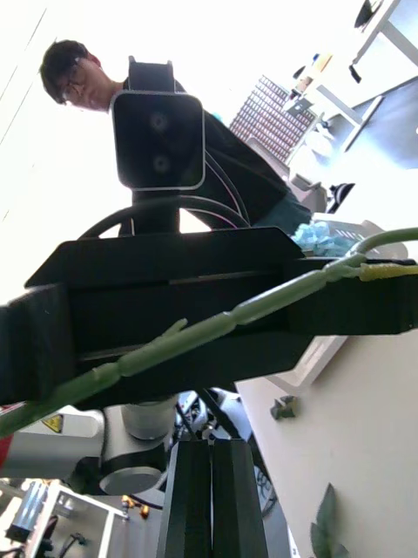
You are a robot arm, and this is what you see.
**What distance separates point (257, 218) from the camera? Report lengths in feet.**
4.2 ft

**Please identify which of point (128, 19) and point (97, 421) is nearest the camera.**
point (97, 421)

**Relative to point (30, 464), how far back does point (224, 64) sit? Report lengths in feet.**
11.5 ft

**Are the camera and point (317, 26) separated by more than 22 ft? (Y/N)**
N

**Please estimate how far point (224, 64) lies from point (30, 464). Report lengths in feet.**
14.6 ft

